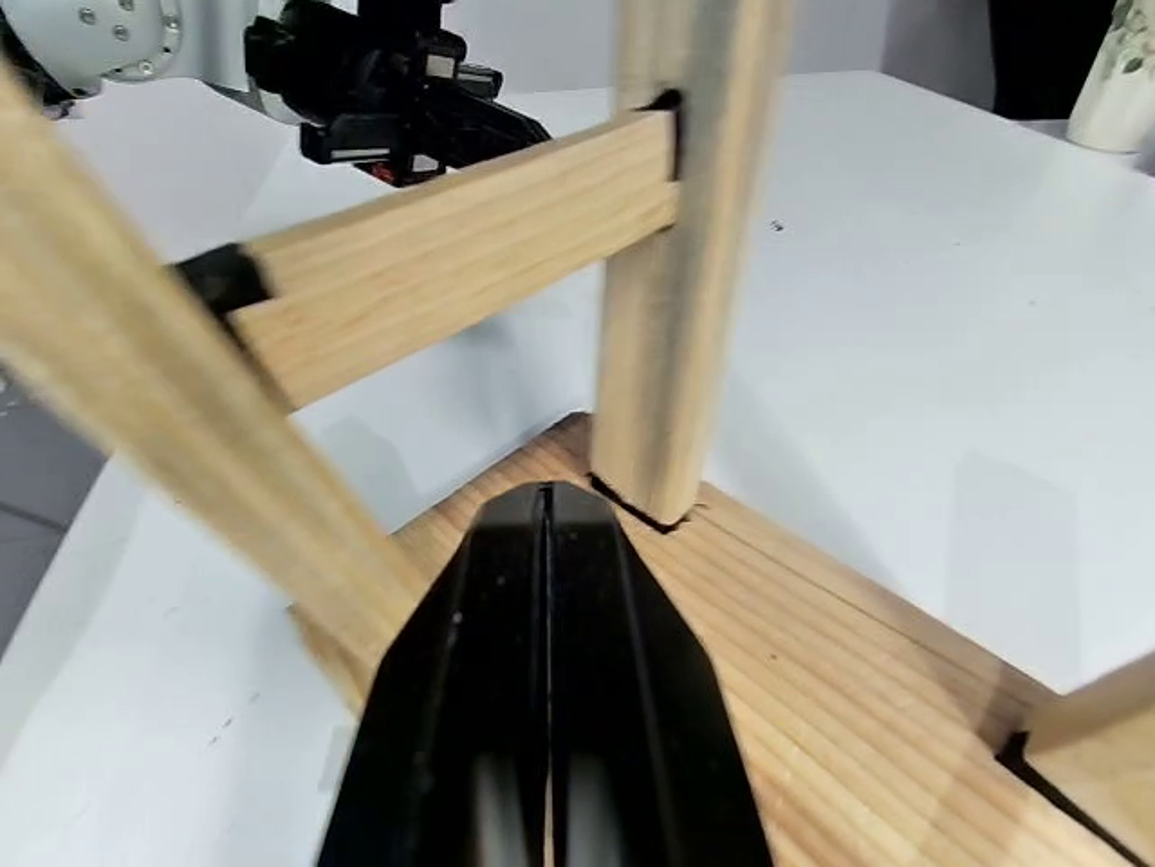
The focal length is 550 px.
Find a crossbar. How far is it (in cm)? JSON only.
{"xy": [453, 246], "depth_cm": 10.6}
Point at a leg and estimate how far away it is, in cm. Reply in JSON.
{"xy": [684, 273], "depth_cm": 14.2}
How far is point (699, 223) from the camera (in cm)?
13.4
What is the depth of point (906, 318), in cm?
31.3
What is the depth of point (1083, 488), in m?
0.219
